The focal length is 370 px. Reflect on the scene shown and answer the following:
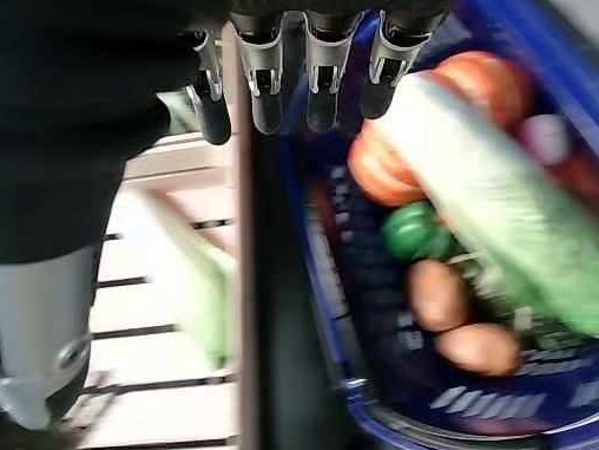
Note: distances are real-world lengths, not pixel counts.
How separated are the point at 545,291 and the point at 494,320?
121 millimetres

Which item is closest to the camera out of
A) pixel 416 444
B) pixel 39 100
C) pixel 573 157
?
pixel 39 100

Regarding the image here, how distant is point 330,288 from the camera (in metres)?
0.427

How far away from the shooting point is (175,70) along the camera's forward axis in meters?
0.063

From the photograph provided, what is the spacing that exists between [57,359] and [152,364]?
553 mm

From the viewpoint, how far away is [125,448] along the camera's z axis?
532 millimetres

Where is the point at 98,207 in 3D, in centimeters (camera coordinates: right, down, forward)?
(-3.4, -0.3, 6.4)

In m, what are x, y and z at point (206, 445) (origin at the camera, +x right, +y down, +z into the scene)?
(-0.127, 0.302, 0.518)

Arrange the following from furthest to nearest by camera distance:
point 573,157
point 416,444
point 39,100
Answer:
point 573,157
point 416,444
point 39,100

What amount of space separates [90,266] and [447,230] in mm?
489

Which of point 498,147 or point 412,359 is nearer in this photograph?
point 498,147

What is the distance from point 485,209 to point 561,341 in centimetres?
20.8

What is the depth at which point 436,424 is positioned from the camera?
35.6 cm

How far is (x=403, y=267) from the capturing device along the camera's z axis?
51.7cm

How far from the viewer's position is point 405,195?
0.513 metres

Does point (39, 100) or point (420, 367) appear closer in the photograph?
point (39, 100)

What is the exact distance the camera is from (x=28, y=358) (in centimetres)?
6.6

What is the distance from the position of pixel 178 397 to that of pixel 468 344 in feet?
1.320

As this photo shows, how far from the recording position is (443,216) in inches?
19.63

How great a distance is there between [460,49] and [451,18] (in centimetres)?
3.9

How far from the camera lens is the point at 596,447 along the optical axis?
0.858 ft

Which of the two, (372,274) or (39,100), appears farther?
(372,274)

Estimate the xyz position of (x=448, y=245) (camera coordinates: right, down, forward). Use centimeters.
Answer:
(19.7, 2.6, 49.9)
